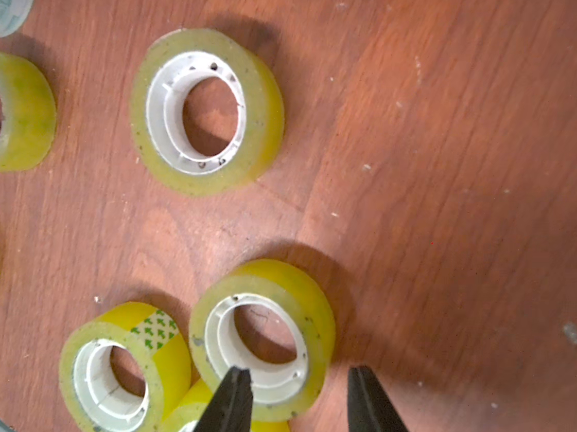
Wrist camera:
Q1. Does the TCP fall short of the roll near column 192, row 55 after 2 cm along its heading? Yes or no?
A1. yes

